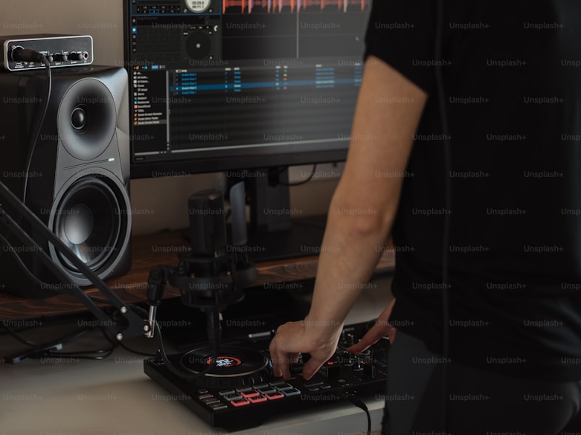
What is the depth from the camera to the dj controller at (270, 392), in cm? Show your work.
Opposite edges: (145, 374), (386, 371)
Actual span across the view ≈ 35.5 cm
Apparent span = √((386 − 145)² + (374 − 371)²) = 241 px
Focal length ≈ 830 px
Distance from the camera = focal length × actual span / apparent span = 830 × 35.5 / 241 = 122.3 cm
